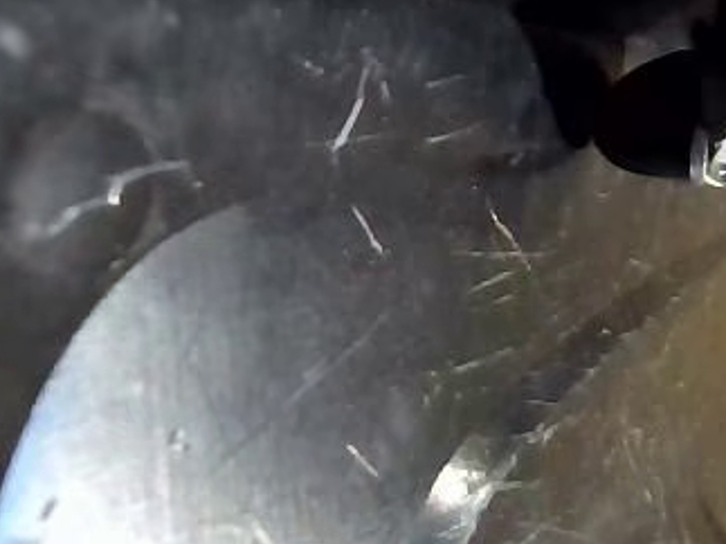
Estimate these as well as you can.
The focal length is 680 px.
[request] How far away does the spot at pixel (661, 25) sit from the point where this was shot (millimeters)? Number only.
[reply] 120
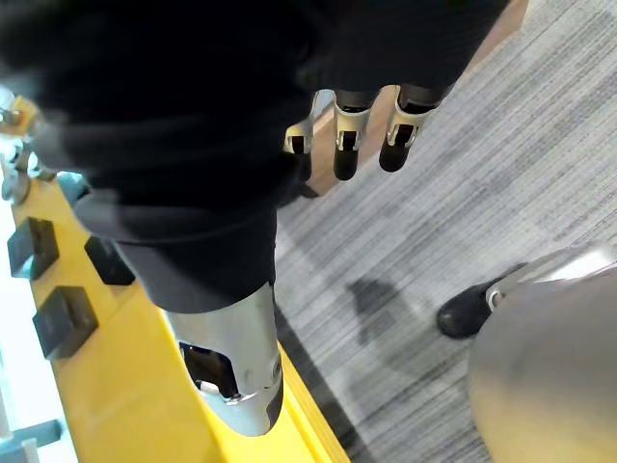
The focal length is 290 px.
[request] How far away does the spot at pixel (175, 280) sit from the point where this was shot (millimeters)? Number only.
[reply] 61
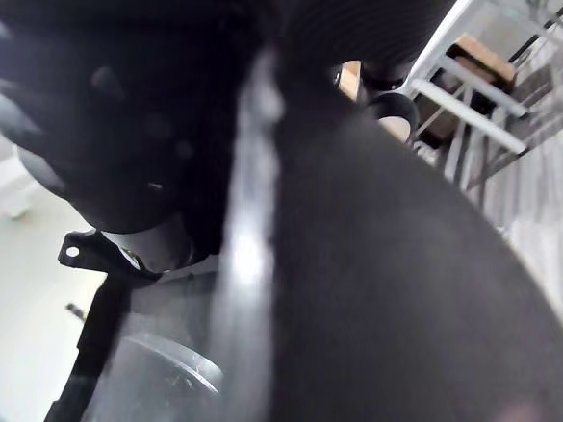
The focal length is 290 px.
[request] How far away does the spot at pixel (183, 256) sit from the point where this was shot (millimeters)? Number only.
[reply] 69
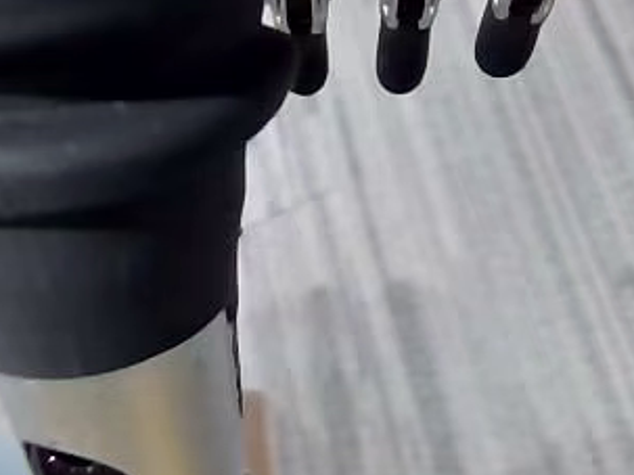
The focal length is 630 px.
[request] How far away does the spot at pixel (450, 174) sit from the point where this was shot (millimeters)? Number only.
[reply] 669
